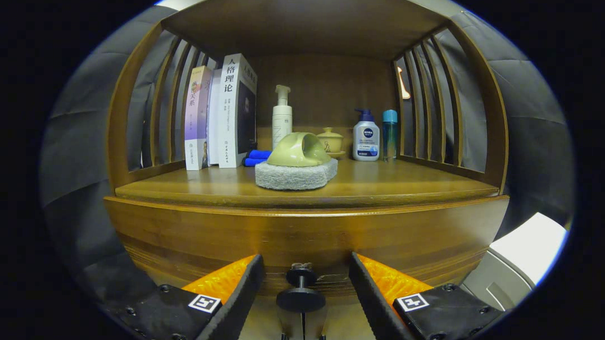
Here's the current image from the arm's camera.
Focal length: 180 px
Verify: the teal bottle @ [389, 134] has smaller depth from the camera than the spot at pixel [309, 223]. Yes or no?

No.

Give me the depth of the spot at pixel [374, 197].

Looks like 13.9 centimetres.

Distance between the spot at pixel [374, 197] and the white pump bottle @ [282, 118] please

Approximately 30.8 centimetres.

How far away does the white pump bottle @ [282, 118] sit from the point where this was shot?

It's about 38.6 centimetres away.

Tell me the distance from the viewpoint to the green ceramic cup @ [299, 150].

17.5 centimetres, roughly.

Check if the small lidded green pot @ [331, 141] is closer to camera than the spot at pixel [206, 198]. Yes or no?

No.

